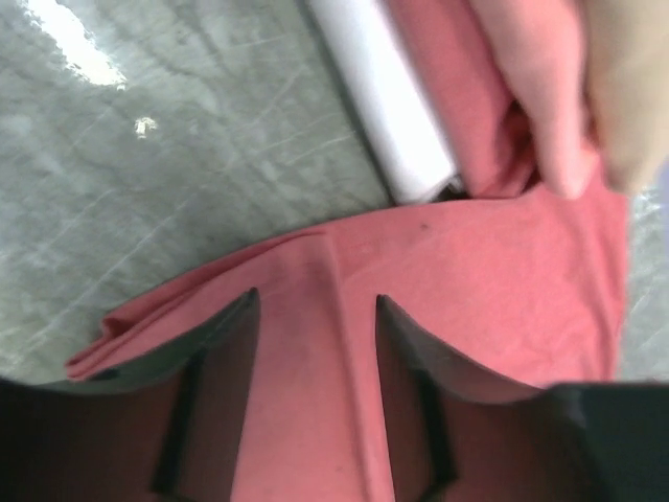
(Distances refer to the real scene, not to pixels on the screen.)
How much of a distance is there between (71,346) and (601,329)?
1.349 ft

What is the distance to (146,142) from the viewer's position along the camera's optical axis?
6.15 inches

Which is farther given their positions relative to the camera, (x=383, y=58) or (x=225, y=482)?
(x=383, y=58)

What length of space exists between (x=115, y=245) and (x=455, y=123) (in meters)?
0.150

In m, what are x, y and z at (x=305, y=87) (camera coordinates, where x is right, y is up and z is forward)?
(-0.012, 0.074, 0.180)

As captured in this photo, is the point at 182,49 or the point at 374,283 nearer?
the point at 182,49

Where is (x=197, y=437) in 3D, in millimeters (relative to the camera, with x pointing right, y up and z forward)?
(-27, -37, 82)

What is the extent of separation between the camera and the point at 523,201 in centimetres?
27.1

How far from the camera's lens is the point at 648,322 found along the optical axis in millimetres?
430

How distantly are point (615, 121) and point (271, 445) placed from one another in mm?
227

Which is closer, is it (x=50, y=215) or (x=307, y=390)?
(x=50, y=215)

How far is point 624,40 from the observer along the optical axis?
5.23 inches

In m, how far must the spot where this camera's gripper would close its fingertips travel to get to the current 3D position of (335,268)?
0.050

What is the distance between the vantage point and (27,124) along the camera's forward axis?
0.137 metres

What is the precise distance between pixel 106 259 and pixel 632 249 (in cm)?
42.0

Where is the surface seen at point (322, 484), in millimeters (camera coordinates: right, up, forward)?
(-7, -146, 256)

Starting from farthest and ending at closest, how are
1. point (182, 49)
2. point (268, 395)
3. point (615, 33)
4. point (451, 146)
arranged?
point (268, 395) → point (451, 146) → point (182, 49) → point (615, 33)

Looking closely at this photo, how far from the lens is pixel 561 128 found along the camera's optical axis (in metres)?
0.163

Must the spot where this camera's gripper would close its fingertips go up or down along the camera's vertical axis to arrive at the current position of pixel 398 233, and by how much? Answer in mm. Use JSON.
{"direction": "up", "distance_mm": 27}

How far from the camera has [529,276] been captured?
0.986 ft

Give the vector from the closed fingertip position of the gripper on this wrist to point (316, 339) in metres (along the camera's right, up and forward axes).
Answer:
(-0.003, -0.029, 0.072)

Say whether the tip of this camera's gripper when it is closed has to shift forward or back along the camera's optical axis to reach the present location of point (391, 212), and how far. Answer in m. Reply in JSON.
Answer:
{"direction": "forward", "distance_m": 0.044}

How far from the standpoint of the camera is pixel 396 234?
0.650 feet

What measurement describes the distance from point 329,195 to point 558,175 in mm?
104

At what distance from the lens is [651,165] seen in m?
0.181

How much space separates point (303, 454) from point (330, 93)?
0.657ft

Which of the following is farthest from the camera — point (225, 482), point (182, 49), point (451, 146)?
point (451, 146)
